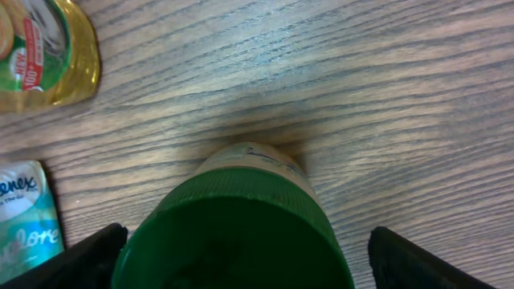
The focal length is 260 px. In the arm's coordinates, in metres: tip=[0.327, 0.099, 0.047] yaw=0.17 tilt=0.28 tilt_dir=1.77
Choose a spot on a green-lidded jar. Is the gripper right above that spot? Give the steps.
Green-lidded jar: pixel (236, 233)
Spot straight below the gripper: (254, 238)
Gap right in the picture ≈ -0.004 m
Gap up in the picture ≈ 0.016 m
Picture right, in the arm's axes = (cos(yaw), sin(yaw)) = (cos(0.17), sin(0.17)) = (0.986, 0.169)
Picture up, in the arm's axes = (-sin(yaw), cos(yaw)) = (-0.169, 0.986)
Move = gap right × picture right + gap up × picture up = -0.004 × (0.986, 0.169) + 0.016 × (-0.169, 0.986) = (-0.007, 0.015) m
Goal = tip + move = (0.327, 0.099) + (-0.007, 0.015) = (0.320, 0.114) m
Length of the move = √((-0.007)² + 0.015²) = 0.017 m
Lined up (within 0.02 m)? 0.017 < 0.02, so yes
